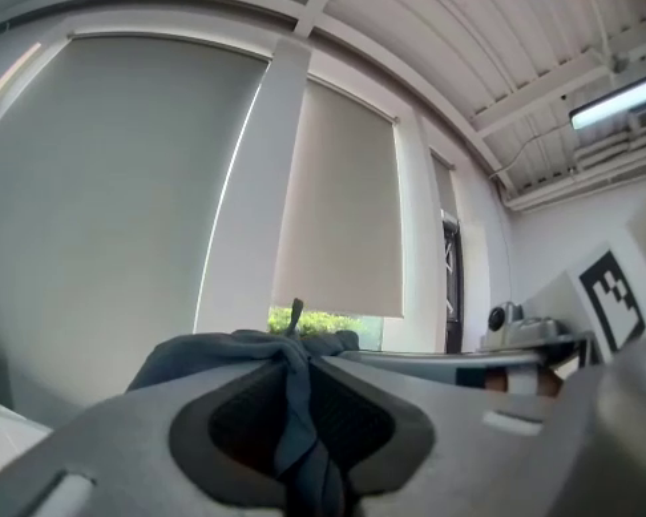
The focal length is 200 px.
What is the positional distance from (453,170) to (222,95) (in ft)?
7.02

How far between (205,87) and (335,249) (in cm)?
108.7

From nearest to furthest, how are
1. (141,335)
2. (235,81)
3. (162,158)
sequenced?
(141,335) → (162,158) → (235,81)

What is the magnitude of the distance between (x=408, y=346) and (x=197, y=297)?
1059 millimetres

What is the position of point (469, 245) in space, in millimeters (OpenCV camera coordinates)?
(1312, -117, 1616)

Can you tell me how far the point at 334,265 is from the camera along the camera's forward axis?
92.6 cm

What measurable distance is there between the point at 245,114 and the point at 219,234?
706mm

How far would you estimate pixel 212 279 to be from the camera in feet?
1.71

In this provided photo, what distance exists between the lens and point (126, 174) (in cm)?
53.1

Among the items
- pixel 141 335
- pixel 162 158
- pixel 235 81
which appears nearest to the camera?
pixel 141 335

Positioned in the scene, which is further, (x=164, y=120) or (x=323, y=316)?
(x=323, y=316)

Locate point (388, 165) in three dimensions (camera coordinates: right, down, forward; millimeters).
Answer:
(453, -624, 1275)

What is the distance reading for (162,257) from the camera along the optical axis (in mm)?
578

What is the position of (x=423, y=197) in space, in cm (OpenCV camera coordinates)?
(60.7, -36.4, 113.8)

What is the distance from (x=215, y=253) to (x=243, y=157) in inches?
14.22

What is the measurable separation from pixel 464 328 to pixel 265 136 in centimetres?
196.2

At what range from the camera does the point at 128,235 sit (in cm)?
52.0

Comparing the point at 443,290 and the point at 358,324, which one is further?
the point at 358,324

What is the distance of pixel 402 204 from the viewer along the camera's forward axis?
1.26 meters

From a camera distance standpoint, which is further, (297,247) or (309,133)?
(309,133)

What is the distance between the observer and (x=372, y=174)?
1173 mm

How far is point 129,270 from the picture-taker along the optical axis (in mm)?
509

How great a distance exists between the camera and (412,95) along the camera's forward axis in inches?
53.72
